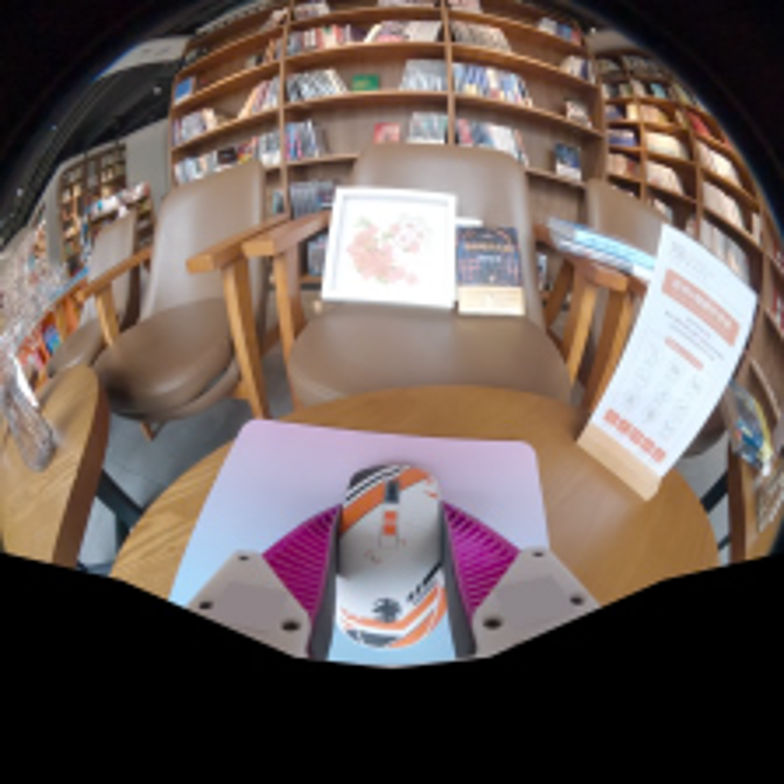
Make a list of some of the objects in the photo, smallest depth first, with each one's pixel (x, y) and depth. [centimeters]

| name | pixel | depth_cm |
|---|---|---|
| wooden sign holder | [645, 481] | 19.6 |
| brown leather chair | [351, 348] | 53.2 |
| brown leather chair | [194, 344] | 56.2 |
| dark blue book | [488, 260] | 61.6 |
| white framed picture | [386, 246] | 64.0 |

